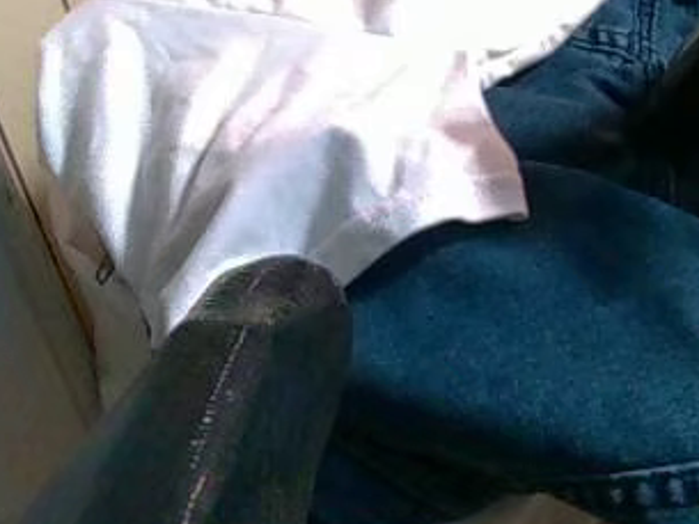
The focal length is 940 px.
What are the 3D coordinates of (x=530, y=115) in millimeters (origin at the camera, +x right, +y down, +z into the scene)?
(60, -49, 303)

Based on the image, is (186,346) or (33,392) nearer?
(186,346)

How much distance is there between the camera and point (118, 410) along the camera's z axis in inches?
2.79

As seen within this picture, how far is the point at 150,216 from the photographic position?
11.66 inches

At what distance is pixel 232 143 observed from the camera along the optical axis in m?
0.293

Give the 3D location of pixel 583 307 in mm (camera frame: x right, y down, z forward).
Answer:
(63, 12, 245)

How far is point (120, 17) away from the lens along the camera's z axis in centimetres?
32.9

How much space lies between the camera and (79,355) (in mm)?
421

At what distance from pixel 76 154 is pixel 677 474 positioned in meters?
0.212

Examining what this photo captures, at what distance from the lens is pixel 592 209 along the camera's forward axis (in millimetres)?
259

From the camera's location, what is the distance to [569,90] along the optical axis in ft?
1.052

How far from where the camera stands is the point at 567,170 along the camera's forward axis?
10.43 inches

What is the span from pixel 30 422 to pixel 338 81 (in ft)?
0.743

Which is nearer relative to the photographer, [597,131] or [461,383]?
[461,383]

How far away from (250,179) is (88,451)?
210 millimetres

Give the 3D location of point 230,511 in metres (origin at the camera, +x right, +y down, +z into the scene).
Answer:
(-0.008, 0.017, 0.065)

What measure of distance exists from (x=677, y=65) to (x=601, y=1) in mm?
68

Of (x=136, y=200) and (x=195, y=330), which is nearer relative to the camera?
(x=195, y=330)

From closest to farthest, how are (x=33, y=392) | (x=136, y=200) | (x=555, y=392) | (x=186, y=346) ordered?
1. (x=186, y=346)
2. (x=555, y=392)
3. (x=136, y=200)
4. (x=33, y=392)

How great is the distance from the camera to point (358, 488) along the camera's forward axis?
0.258 metres

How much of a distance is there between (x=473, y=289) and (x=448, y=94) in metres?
0.067

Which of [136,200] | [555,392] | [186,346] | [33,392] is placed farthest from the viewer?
[33,392]

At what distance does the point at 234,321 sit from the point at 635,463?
171 millimetres
